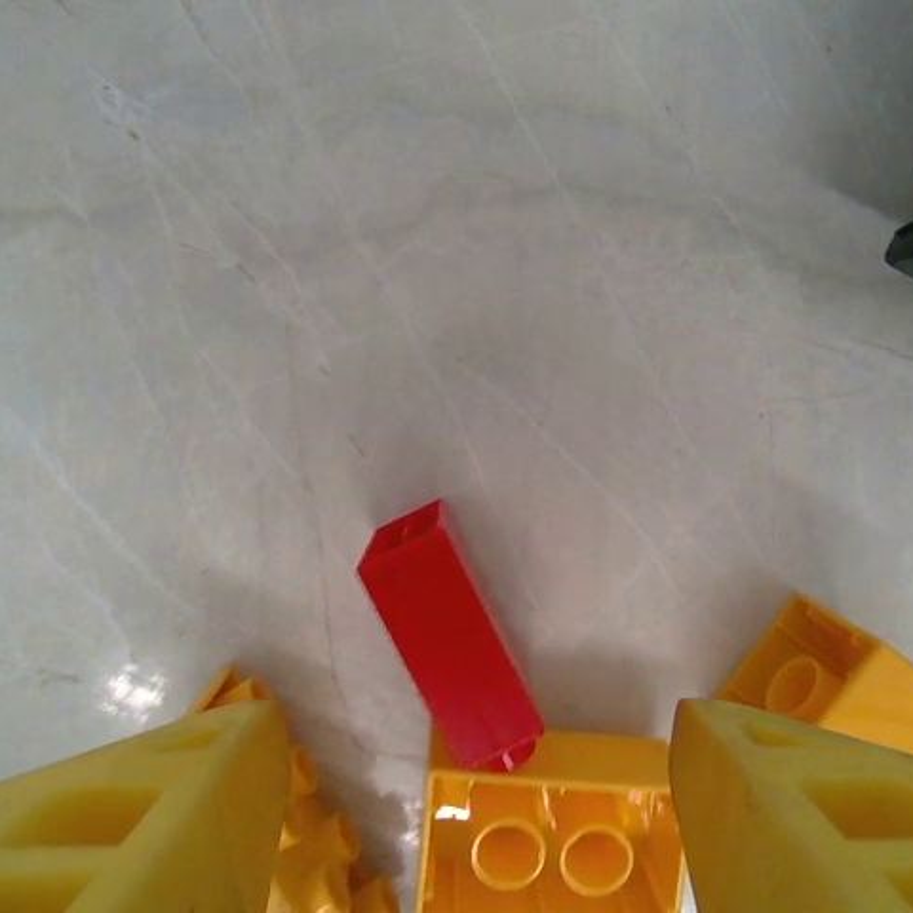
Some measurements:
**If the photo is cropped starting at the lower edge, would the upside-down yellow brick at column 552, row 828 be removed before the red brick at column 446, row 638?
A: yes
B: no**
A

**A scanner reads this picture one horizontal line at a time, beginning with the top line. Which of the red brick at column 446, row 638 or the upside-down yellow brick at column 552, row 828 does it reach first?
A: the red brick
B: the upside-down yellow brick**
A

